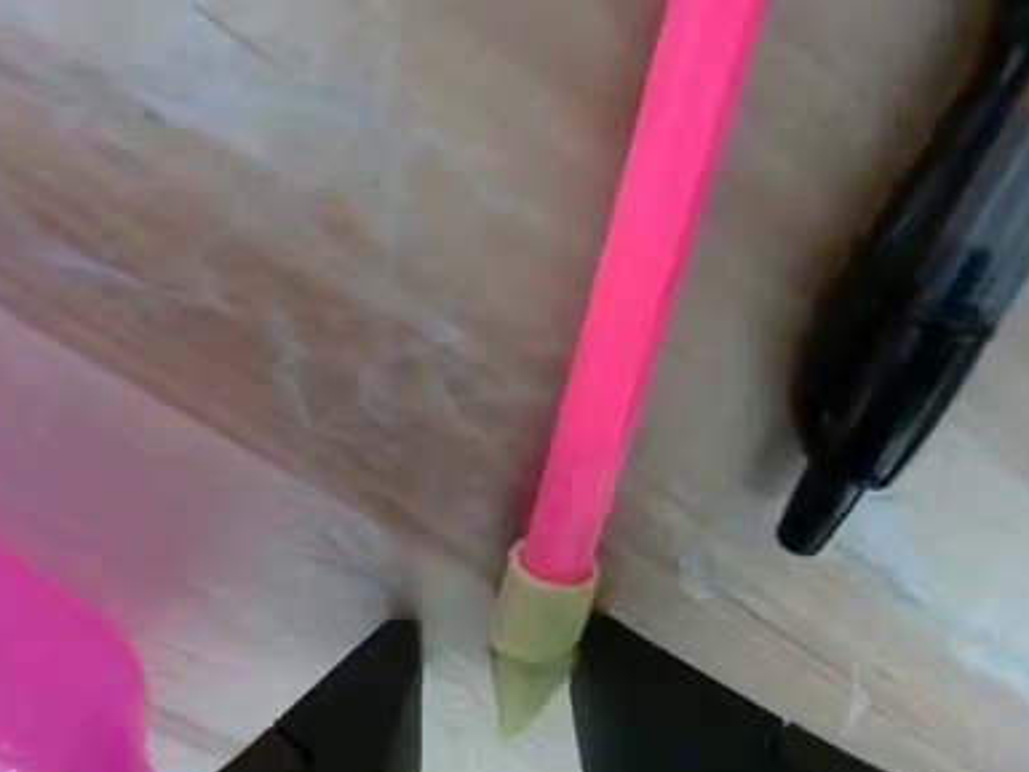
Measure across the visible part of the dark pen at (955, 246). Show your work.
Real size ~ 1.3 cm
Edge pixels: (887, 203), (1020, 288)
Size in pixels = sqrt((1020 - 887)**2 + (288 - 203)**2) = 158 px
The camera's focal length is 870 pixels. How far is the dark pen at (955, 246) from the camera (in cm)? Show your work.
Distance = focal length * real size / size in pixels = 870 * 1.3 / 158 = 7.2 cm
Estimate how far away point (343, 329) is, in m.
0.077
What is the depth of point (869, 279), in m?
0.070
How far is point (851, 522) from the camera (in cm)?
8.7
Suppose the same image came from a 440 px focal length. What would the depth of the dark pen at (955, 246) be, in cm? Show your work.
Distance = focal length * real size / size in pixels = 440 * 1.3 / 158 = 3.6 cm
